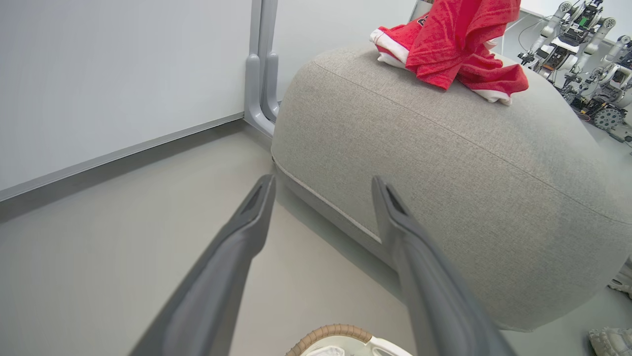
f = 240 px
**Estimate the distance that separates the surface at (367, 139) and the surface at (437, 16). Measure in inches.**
7.7 in.

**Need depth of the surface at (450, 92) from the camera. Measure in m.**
0.358 m.

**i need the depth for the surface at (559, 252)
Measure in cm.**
27.7 cm.

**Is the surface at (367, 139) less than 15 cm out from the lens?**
No.

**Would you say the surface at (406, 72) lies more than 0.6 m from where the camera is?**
No.

